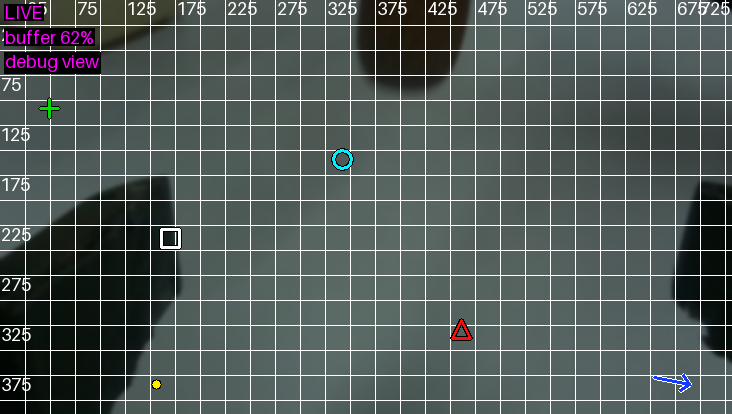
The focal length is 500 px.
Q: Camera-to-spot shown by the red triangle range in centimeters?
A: 18.2 centimetres
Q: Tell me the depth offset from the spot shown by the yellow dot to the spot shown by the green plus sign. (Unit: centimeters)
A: 5.9 centimetres
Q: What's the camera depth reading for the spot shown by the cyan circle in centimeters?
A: 22.5 centimetres
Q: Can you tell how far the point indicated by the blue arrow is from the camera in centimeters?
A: 18.7 centimetres
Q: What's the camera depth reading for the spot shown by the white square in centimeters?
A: 9.2 centimetres
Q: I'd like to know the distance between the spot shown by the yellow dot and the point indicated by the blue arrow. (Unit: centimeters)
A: 18.5 centimetres
